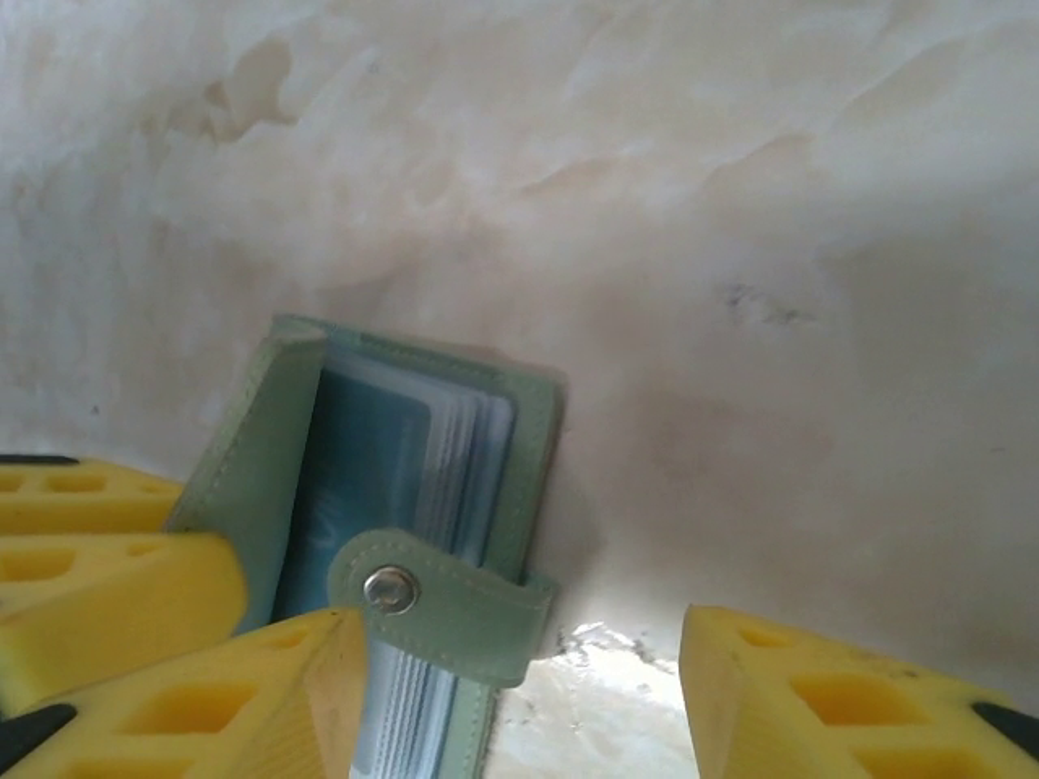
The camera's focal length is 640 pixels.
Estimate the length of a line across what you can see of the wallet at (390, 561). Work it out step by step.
Real span: about 7.2 cm
Endpoints: (175, 509), (550, 600)
Apparent span = sqrt((550 - 175)^2 + (600 - 509)^2) = 386 px
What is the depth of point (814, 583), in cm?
11.0
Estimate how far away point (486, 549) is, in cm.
14.1
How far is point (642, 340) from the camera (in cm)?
12.6
